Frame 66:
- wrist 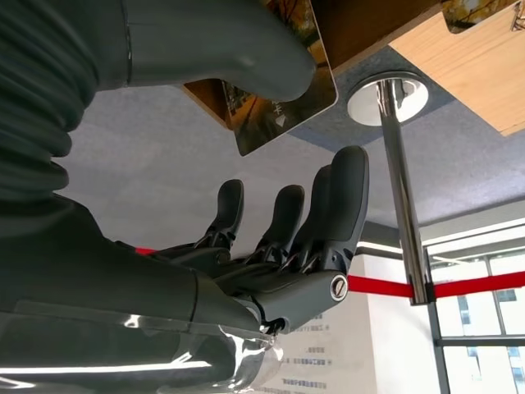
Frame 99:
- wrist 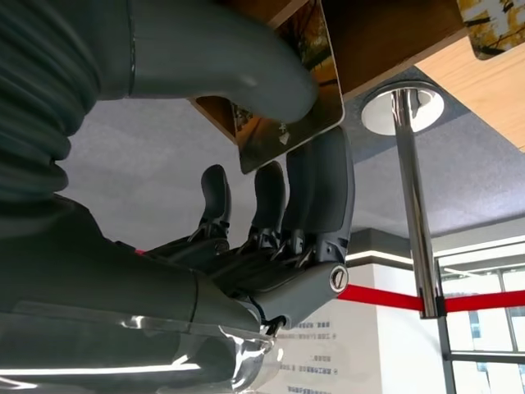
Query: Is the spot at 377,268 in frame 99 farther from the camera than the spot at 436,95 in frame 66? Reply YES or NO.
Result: YES
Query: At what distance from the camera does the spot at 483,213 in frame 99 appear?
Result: ~201 centimetres
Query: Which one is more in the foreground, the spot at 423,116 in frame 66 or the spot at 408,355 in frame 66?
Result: the spot at 423,116 in frame 66
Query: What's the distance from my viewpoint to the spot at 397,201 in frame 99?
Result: ~200 centimetres
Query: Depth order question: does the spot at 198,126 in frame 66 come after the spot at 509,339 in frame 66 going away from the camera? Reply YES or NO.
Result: NO
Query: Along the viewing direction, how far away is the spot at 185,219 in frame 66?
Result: ~255 centimetres
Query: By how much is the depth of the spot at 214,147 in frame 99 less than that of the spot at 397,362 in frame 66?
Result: 60 centimetres
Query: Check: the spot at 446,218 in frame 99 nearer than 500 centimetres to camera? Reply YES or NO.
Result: YES
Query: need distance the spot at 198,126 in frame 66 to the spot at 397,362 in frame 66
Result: ~192 centimetres
